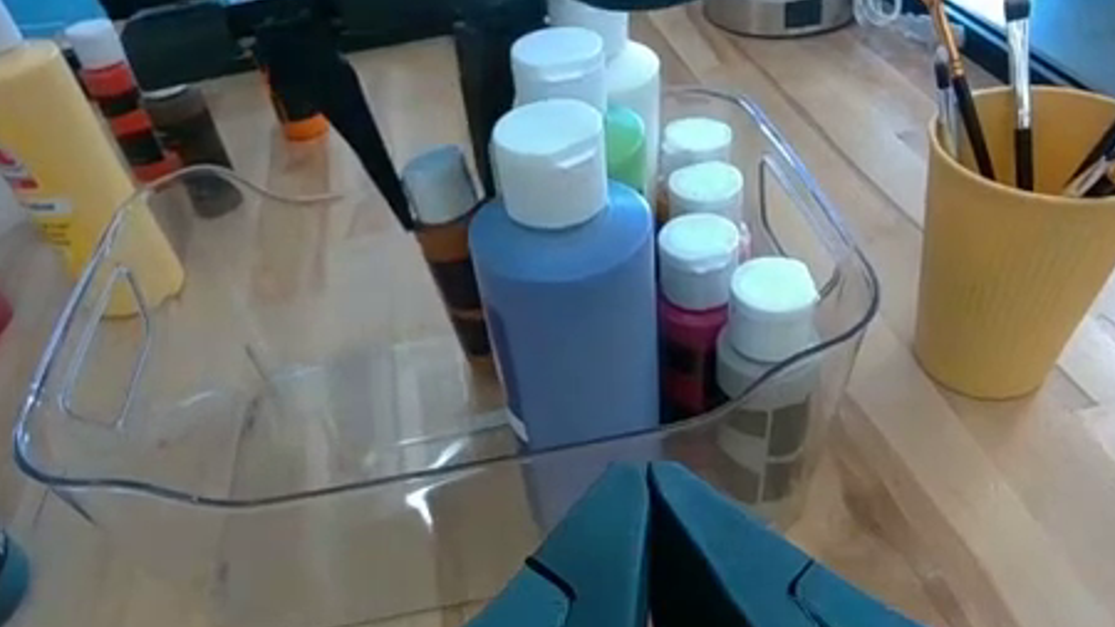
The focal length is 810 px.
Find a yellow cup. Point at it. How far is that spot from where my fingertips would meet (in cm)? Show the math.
Where the fingertips would meet: at (663, 499), depth ≈ 10.9 cm
Yellow cup: at (1024, 249), depth ≈ 27.7 cm
Ahead = object depth - fingertip depth = 27.7 - 10.9 = 16.8 cm
Right of the fingertips ≈ 14.1 cm
Down from the fingertips ≈ -5.7 cm
Straight-line distance = √(ahead² + right² + down²) = √(16.8² + 14.1² + (-5.7)²) = 22.7 cm
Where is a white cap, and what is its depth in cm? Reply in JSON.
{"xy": [699, 236], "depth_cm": 26.5}
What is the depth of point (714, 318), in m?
0.26
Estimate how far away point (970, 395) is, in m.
0.34
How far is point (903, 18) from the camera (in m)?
0.57
